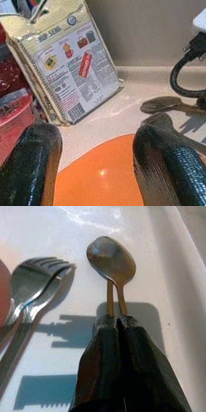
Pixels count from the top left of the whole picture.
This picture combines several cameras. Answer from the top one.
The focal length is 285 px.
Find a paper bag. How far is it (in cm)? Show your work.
Position in the image: (60, 61)
Edges: (38, 8), (93, 110)
Size in the image = √((93 - 38)² + (110 - 8)²) = 116 px
True size ≈ 21.2 cm
Distance from the camera = focal length · true size / size in the image = 285 · 21.2 / 116 = 52.1 cm
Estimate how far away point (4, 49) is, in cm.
58.4
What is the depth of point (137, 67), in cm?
52.6
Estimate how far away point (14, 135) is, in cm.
44.7
